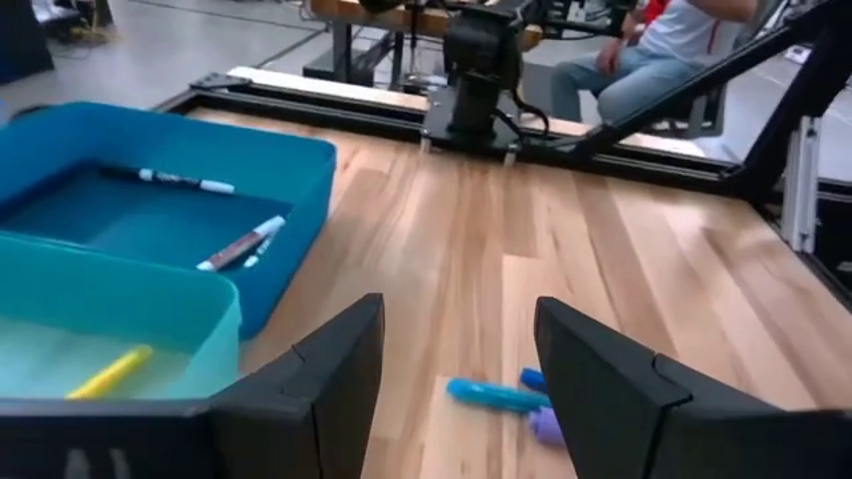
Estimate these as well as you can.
- Is the target, the purple marker at pixel (542, 418), left or right of where the fingers are? Tell me briefly.
- Easy: right.
- What's the straight-line gap from fingertip to the blue marker at pixel (495, 397)? Tell me briefly.
- Looks like 17.7 cm.
- The gripper needs to line up with the pink marker at pixel (222, 258); what side-to-side move does that take? Tell me briefly.
- 16.8 cm left, approximately.
- What is the distance between the camera and the pink marker at pixel (222, 258)? Tell me briefly.
- Roughly 32.7 cm from the viewpoint.
